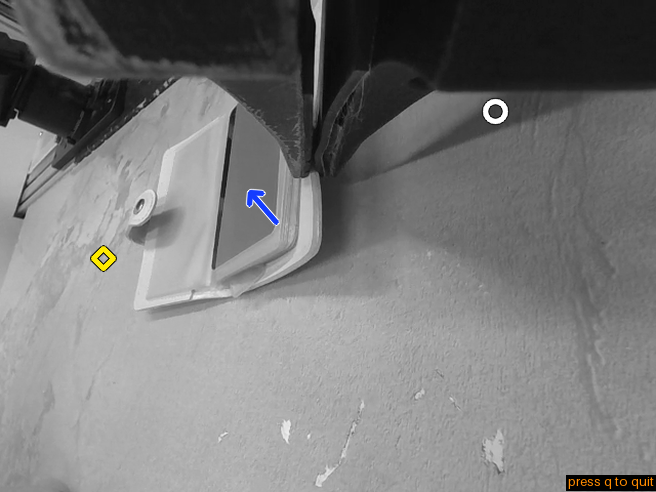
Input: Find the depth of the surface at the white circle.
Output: 13.2cm.
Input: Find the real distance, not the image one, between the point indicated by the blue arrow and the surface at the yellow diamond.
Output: 21.0cm.
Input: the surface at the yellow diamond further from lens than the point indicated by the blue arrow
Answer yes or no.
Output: Yes.
